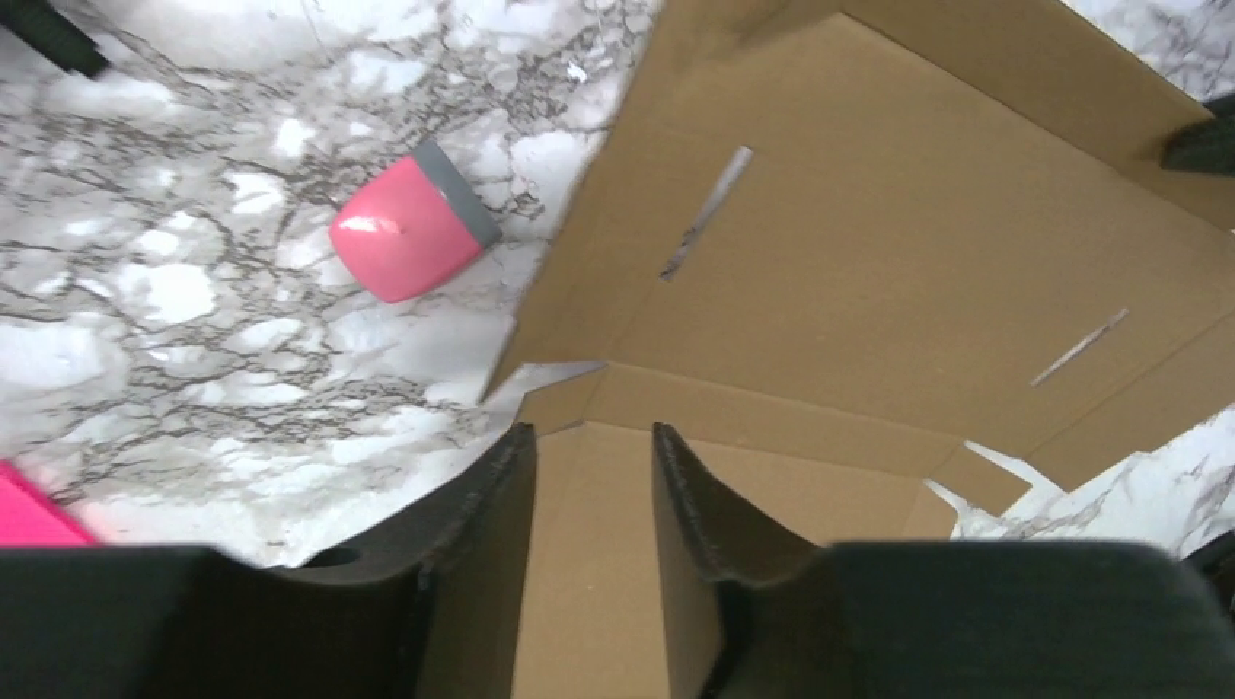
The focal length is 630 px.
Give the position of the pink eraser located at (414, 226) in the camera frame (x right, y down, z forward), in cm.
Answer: (-7.5, -4.6, 22.5)
